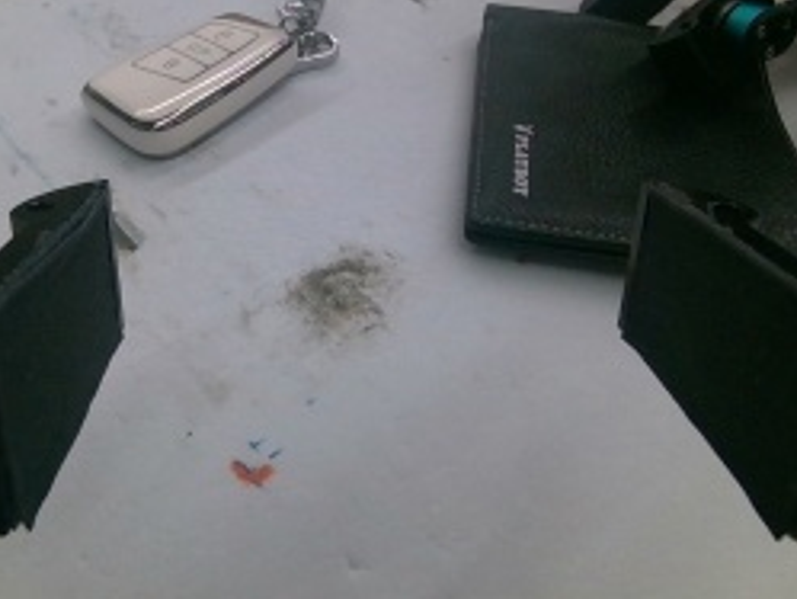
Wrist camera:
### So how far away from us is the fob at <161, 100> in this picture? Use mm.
Approximately 214 millimeters.

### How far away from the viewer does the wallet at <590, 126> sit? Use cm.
21.6 centimeters.

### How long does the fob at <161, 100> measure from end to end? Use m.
0.071 meters.

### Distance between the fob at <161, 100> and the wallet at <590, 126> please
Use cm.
Roughly 13.3 centimeters.

